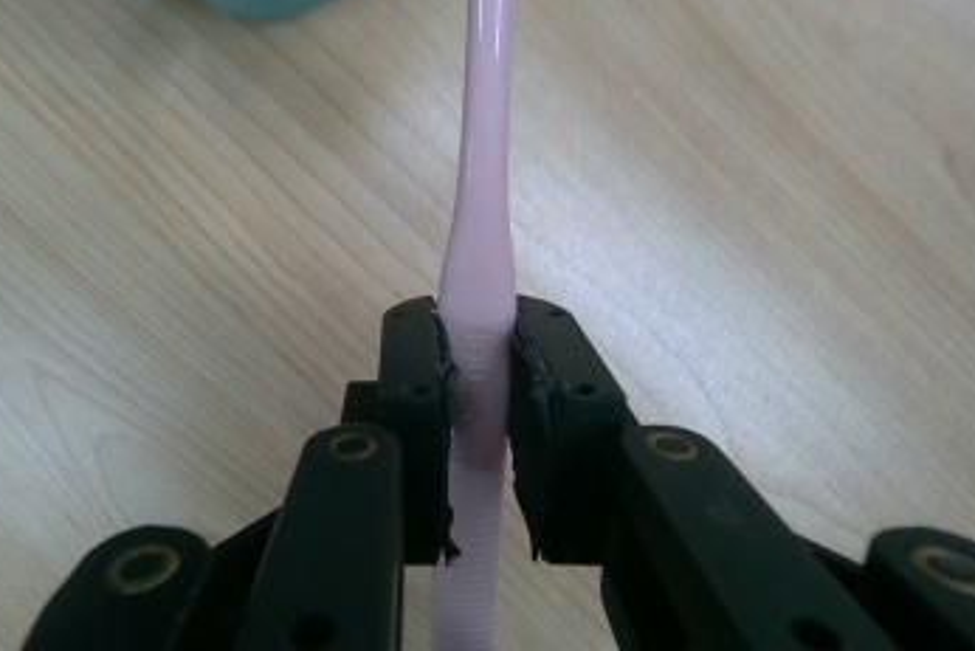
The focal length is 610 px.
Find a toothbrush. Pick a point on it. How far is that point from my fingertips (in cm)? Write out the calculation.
Where the fingertips would meet: pixel (467, 348), depth ≈ 11.2 cm
Toothbrush: pixel (474, 294), depth ≈ 8.7 cm
Ahead = object depth - fingertip depth = 8.7 - 11.2 = -2.5 cm
Right of the fingertips ≈ -0.1 cm
Down from the fingertips ≈ -0.9 cm
Straight-line distance = sqrt(ahead^2 + right^2 + down^2) = sqrt((-2.5)^2 + (-0.1)^2 + (-0.9)^2) = 2.7 cm
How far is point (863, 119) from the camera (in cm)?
17.9
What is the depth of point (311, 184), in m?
0.185
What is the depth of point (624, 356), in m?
0.180
